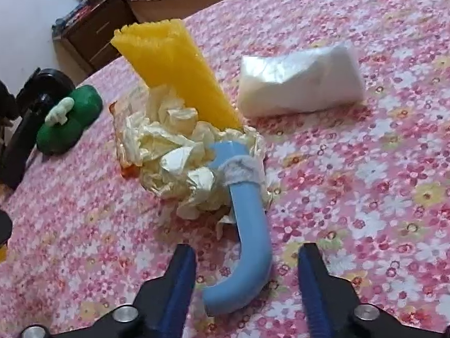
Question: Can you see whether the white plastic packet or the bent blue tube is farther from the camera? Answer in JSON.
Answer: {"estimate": "white plastic packet"}

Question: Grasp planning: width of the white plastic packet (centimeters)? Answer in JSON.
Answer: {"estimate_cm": 3.3}

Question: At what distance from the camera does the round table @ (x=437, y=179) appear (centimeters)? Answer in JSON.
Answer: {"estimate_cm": 11.7}

